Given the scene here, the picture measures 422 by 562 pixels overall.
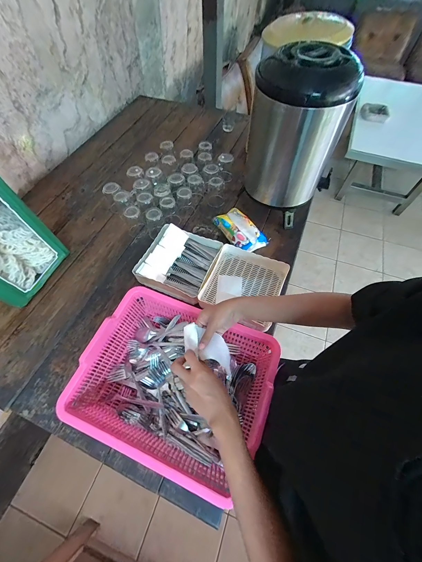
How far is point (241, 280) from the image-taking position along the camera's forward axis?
2.357ft

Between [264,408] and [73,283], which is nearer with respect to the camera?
[264,408]

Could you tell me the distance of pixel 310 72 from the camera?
1.618 ft

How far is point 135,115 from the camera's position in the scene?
45.11 inches

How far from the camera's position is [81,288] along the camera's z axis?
0.693 m

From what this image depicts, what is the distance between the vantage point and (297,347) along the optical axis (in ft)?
4.121

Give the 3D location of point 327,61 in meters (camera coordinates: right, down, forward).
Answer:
(0.255, -0.482, 0.505)

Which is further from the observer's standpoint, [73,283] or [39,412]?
[73,283]

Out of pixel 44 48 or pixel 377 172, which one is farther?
pixel 377 172

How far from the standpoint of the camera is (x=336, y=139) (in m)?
0.611

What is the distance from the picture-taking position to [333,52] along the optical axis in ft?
1.631

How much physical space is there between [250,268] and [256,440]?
45.9 centimetres

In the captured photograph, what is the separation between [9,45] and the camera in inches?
29.01

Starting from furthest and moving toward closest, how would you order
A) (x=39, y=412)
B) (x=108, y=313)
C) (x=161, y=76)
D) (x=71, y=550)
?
1. (x=161, y=76)
2. (x=71, y=550)
3. (x=108, y=313)
4. (x=39, y=412)

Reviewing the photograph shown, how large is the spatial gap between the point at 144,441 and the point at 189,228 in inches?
25.12

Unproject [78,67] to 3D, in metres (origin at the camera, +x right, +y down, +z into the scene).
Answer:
(-0.555, -0.890, 0.961)

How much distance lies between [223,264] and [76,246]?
0.503 metres

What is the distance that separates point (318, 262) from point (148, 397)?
1424 millimetres

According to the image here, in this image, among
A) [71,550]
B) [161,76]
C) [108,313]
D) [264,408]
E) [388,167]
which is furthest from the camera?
[388,167]

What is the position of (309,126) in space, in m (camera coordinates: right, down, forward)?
(0.238, -0.376, 0.559)

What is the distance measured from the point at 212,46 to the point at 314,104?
88.9 centimetres

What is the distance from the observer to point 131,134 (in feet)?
3.663

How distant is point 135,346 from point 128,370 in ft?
0.199
